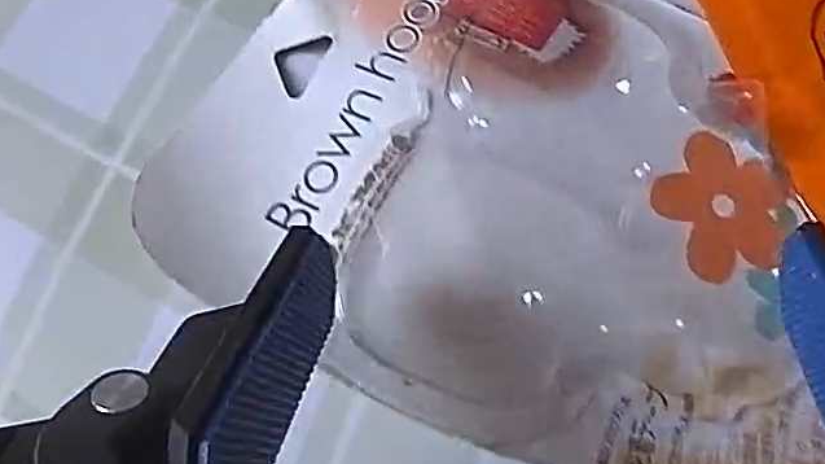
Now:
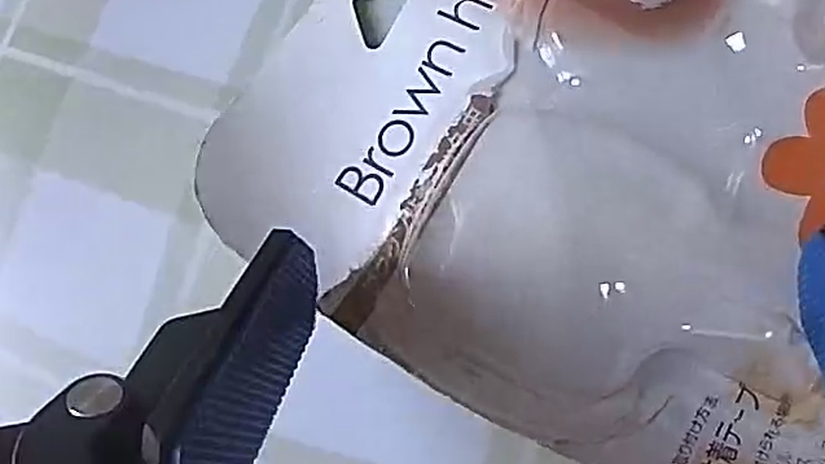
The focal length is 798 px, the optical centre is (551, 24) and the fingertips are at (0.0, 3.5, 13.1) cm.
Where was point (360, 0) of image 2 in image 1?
[281, 56]
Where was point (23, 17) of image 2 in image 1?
out of view
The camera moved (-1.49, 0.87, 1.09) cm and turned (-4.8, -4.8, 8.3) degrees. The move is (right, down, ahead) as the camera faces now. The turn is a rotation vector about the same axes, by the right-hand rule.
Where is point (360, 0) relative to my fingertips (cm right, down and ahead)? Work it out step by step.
Match in image 1: (281, 56)
Lens distortion: too large to triangulate
Depth by eye ~ 14.6 cm
Right of the camera = (x - centre x) * depth / focal length = (360 - 551) * 14.6 / 798 = -3.5 cm
Down from the camera = (y - centre y) * depth / focal length = (0 - 24) * 14.6 / 798 = -0.4 cm
Offset = (right, down, depth) - fingertips = (-3.5, -0.4, 14.6) - (0.0, 3.5, 13.1) = (-3.5, -3.9, 1.5) cm
Between the fingers? no
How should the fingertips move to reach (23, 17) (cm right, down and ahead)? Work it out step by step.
Match in image 1: out of view, so can't triangulate
Depth by eye ~ 15.2 cm
Right of the camera ~ -12.0 cm
Down from the camera ~ -0.2 cm
Offset = (right, down, depth) - fingertips = (-12.0, -0.2, 15.2) - (0.0, 3.5, 13.1) = (-12.0, -3.7, 2.1) cm
Between the fingers? no
